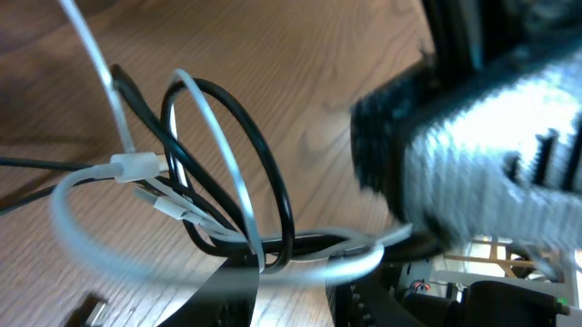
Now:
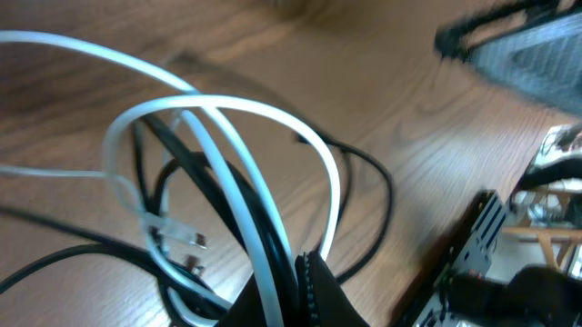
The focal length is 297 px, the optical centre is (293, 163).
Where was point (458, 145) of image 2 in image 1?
hidden
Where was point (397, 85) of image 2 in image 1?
[293, 83]
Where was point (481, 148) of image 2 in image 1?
hidden
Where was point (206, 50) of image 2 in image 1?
out of view
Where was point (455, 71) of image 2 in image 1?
[356, 50]
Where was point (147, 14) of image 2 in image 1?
out of view
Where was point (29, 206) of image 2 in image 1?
out of view
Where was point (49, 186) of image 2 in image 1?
out of view
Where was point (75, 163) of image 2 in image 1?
out of view
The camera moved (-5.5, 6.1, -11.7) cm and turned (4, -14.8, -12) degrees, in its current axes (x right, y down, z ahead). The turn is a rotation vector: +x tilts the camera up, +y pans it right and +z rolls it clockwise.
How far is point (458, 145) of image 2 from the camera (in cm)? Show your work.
Match in image 1: hidden, so can't triangulate
Estimated depth ≈ 50.3 cm
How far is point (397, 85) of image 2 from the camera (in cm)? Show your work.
Match in image 1: (293, 83)
Lens distortion: small
Corrected for the turn = (293, 83) rotated by (-4, 14.8, 12) degrees = (385, 112)
Shift in y = 112 - 85 = 27 px
Pixels from centre = 112 - 163 = -51 px
Depth = (focal length · move down - pixels from centre · move ahead) / shift = (297 · 6.1 - (-51) · (-11.7)) / 27 = (1811.7 - 596.7) / 27 = 1215 / 27 = 45.0 cm
